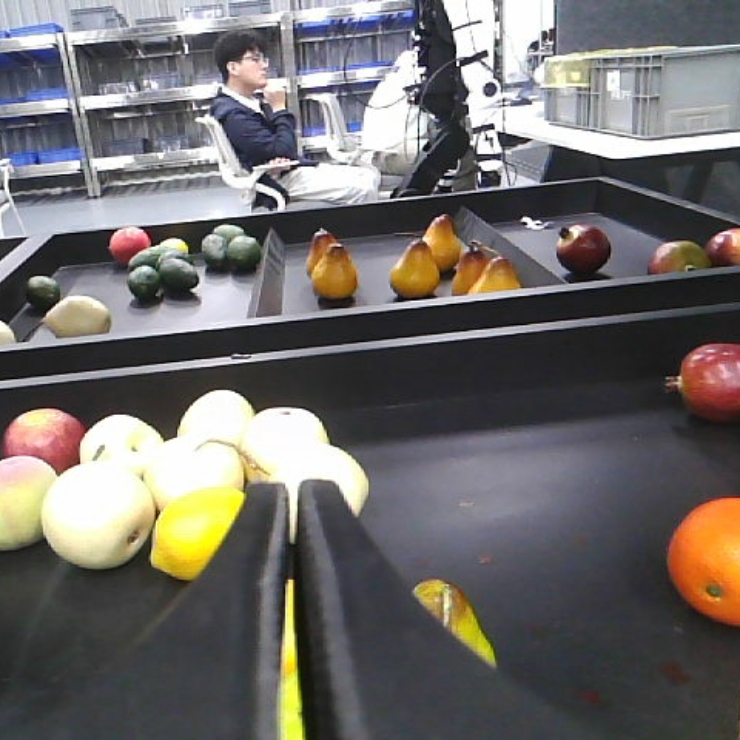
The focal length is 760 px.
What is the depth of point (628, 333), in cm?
82.0
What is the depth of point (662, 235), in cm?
133.6
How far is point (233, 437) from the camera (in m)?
0.683
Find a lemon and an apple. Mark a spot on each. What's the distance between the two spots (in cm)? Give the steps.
Lemon: pixel (191, 528), depth ≈ 56.0 cm
Apple: pixel (583, 245), depth ≈ 116.4 cm
Gap in the image plane ≈ 59.5 cm
Depth gap = 116.4 − 56.0 = 60.4 cm
Straight-line distance = √(gap in the image plane² + depth gap²) = √(59.5² + 60.4²) = 84.8 cm
